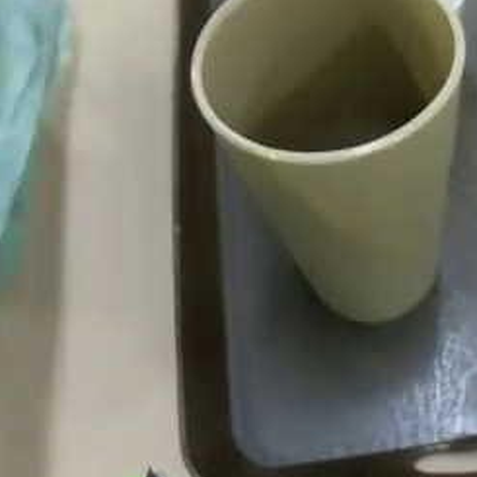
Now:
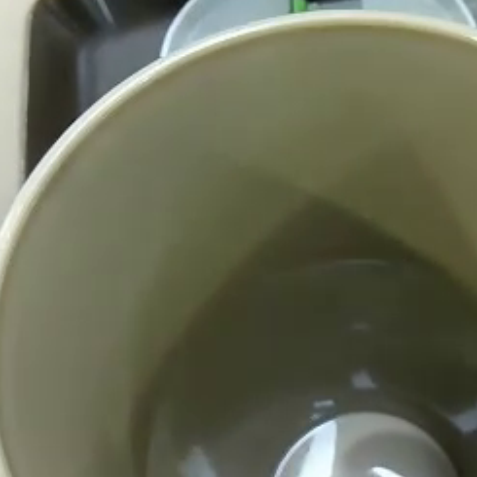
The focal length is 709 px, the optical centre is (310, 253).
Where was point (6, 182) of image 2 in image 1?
[161, 64]
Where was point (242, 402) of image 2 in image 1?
[303, 148]
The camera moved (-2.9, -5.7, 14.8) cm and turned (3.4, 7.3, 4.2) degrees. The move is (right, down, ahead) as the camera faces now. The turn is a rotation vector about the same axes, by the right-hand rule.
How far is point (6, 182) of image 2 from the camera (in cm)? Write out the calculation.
Match in image 1: (161, 64)
Lens distortion: too large to triangulate
Estimated depth ≈ 29.4 cm
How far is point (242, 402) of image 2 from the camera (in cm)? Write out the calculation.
Match in image 1: (303, 148)
Lens distortion: small
Corrected for the turn = (303, 148) rotated by (-3.4, -7.3, -4.2) degrees = (206, 194)
Parallax in y = 194 − 402 = -208 px
Pixels from centre = 194 − 253 = -59 px
Depth = (focal length × move down − pixels from centre × move ahead) ÷ parallax = (709 × (-5.7) − (-59) × 14.8) ÷ (-208) = (-4041.3 − (-873.2)) ÷ (-208) = -3168.1 ÷ (-208) = 15.2 cm
